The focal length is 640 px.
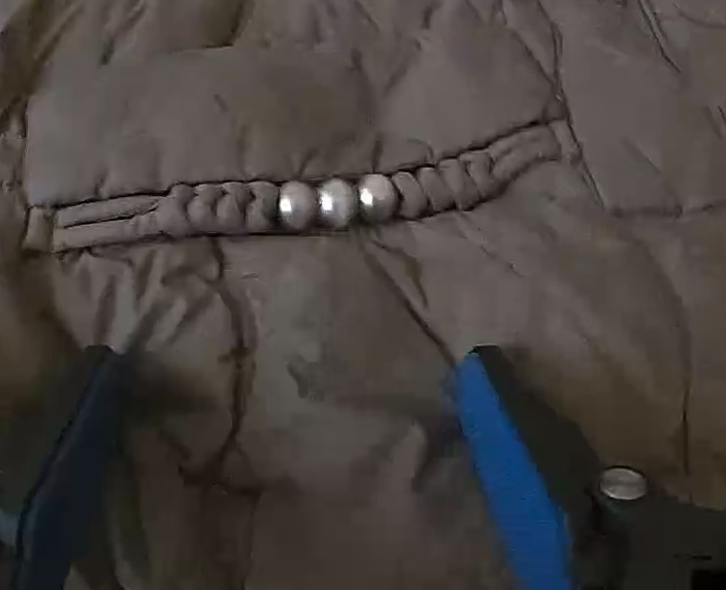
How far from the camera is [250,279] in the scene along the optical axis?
126 millimetres

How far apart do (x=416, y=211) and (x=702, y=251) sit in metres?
0.074

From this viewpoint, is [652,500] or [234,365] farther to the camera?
[234,365]

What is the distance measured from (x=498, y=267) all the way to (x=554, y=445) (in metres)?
0.053

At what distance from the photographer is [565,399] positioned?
11.8 centimetres

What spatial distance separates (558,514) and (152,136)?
114 millimetres

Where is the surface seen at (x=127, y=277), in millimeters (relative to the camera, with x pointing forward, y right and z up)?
(122, -47, 3)

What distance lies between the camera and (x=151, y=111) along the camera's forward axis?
140mm

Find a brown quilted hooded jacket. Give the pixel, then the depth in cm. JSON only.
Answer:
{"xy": [383, 41], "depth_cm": 16.6}

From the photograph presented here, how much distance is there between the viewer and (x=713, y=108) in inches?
6.87

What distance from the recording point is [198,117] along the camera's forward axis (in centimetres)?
14.0

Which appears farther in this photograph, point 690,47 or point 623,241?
point 690,47

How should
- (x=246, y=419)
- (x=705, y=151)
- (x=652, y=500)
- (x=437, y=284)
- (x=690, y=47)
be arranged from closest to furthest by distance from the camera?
(x=652, y=500)
(x=246, y=419)
(x=437, y=284)
(x=705, y=151)
(x=690, y=47)

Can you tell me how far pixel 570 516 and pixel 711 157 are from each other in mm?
128

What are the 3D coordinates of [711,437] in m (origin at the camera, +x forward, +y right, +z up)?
(0.117, 0.073, -0.032)

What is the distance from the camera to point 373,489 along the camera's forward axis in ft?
0.351

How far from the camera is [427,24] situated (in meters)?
0.172

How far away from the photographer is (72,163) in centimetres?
13.2
